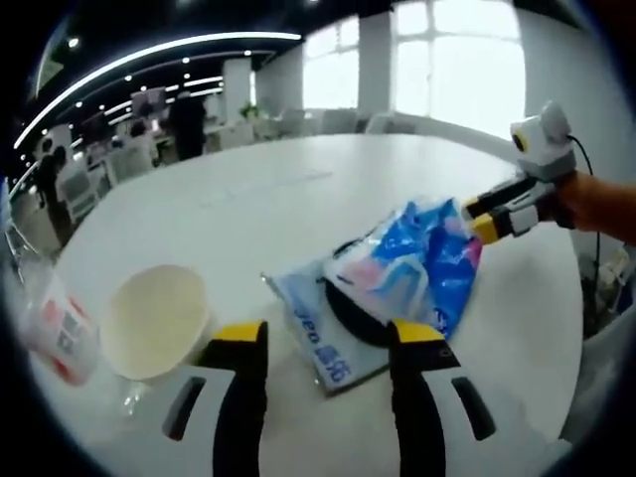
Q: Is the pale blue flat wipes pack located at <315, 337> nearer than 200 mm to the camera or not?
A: Yes
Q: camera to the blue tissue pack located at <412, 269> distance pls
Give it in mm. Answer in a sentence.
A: The image puts the blue tissue pack located at <412, 269> at a depth of 137 mm.
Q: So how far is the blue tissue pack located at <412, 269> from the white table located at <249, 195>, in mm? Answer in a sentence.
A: The vector from the blue tissue pack located at <412, 269> to the white table located at <249, 195> has a length of 329 mm.
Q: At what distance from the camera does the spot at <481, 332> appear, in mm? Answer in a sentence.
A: Looking through the camera, the spot at <481, 332> is about 136 mm away.
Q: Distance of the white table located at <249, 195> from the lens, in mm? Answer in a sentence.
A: Seen from the camera, the white table located at <249, 195> lies at a depth of 375 mm.
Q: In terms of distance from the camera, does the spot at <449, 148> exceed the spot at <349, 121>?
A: No
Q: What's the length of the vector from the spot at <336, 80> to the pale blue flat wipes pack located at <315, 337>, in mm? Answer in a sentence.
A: The actual distance between the spot at <336, 80> and the pale blue flat wipes pack located at <315, 337> is close to 3961 mm.
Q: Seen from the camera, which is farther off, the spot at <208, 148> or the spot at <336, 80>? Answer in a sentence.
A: Between the spot at <208, 148> and the spot at <336, 80>, the one lying at greater depth is the spot at <336, 80>.
